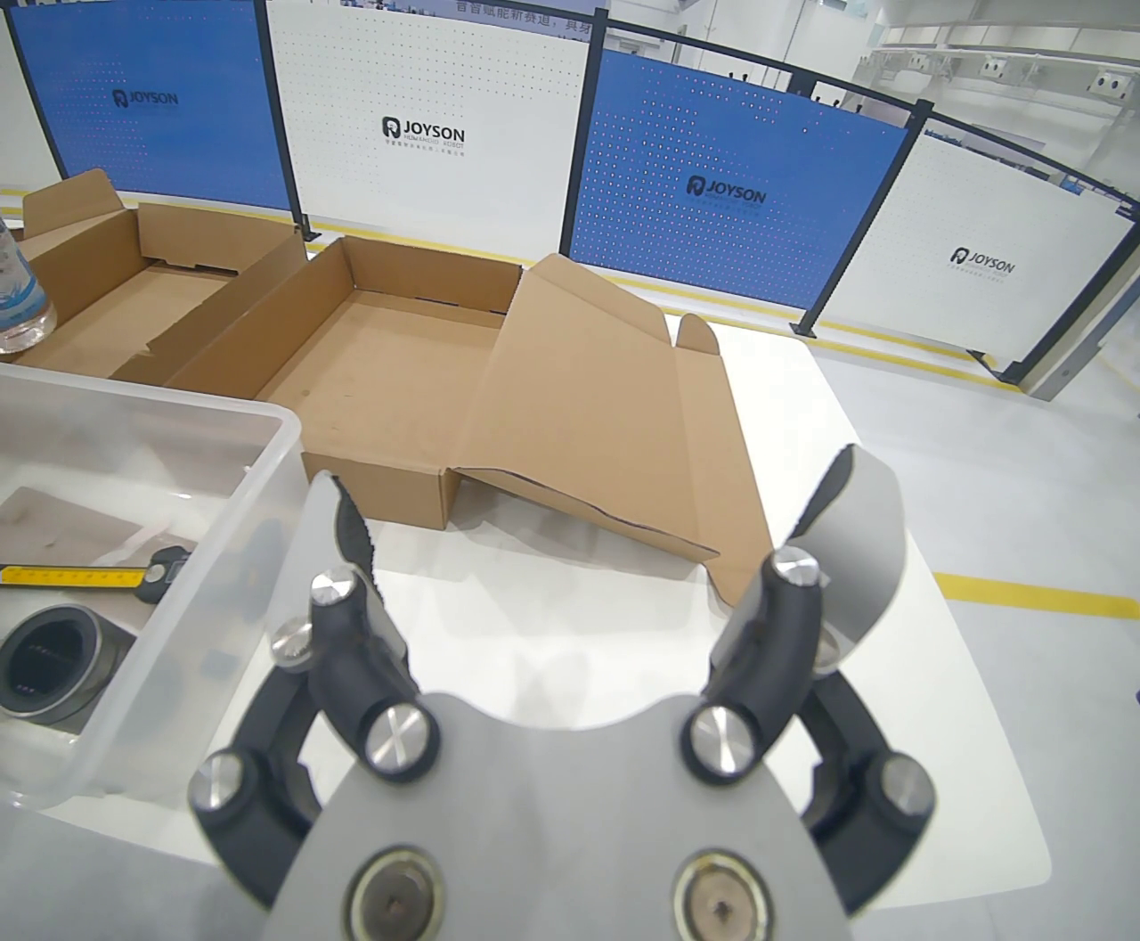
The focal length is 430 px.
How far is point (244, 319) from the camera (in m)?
0.352
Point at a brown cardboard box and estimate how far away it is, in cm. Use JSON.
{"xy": [572, 403], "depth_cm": 35.7}
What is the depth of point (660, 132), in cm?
192.2
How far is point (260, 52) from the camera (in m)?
1.784
